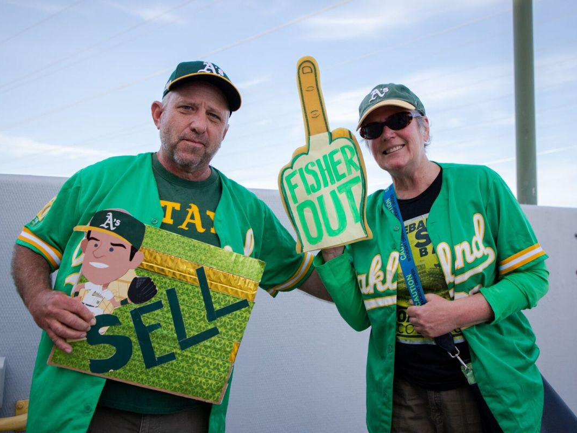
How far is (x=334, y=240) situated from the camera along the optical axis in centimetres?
182

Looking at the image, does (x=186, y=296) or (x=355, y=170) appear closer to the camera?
(x=186, y=296)

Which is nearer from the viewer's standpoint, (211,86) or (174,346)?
(174,346)

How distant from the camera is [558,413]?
1681 mm

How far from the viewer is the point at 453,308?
1.62 metres

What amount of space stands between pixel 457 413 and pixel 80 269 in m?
1.25

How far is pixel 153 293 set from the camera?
1.54m

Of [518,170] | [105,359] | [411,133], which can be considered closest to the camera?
[105,359]

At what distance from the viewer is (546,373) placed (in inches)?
136

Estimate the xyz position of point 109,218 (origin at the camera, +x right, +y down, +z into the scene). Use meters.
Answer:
(-0.53, 0.01, 1.53)

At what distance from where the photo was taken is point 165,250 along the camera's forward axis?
1.56 meters

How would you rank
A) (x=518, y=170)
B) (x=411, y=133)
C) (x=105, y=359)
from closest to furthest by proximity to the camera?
(x=105, y=359)
(x=411, y=133)
(x=518, y=170)

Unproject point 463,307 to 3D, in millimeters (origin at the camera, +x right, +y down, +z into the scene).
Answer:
(544, 281, 1615)

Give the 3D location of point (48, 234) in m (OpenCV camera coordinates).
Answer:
(-0.75, 0.05, 1.62)

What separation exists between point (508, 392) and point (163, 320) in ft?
3.53

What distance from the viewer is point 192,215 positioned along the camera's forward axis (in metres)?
1.71

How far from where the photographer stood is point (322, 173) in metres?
1.92

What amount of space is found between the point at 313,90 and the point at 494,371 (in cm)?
114

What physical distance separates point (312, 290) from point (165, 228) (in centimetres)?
67

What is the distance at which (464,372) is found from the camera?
1.63m

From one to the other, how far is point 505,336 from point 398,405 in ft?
1.40

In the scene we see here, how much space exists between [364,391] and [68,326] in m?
1.91
